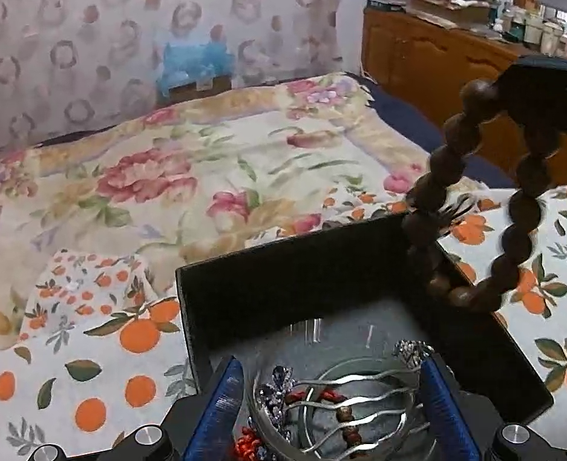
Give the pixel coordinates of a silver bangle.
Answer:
(334, 425)

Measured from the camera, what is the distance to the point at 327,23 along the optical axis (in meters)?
1.83

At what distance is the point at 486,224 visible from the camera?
27.0 centimetres

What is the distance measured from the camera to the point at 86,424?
16.7cm

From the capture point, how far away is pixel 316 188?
2.633 feet

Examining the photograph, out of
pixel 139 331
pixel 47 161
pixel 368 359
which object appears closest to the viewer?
pixel 368 359

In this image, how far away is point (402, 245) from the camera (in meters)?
0.20

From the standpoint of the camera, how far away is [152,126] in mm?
1135

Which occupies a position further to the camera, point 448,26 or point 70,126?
point 70,126

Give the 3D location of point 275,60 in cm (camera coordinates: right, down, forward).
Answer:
(-6.5, -92.5, 188.5)

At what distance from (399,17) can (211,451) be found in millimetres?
2062

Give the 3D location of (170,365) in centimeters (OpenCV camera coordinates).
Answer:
(-6.6, 7.5, 19.5)

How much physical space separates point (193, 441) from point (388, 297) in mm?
169

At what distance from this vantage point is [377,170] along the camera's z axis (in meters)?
0.86

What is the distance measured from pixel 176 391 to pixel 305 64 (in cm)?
202.8

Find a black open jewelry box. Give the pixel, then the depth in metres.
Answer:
(272, 281), 0.190 metres

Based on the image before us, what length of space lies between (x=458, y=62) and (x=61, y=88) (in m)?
1.88

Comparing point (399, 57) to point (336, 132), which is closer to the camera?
point (336, 132)

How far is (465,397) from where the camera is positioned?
0.272 feet
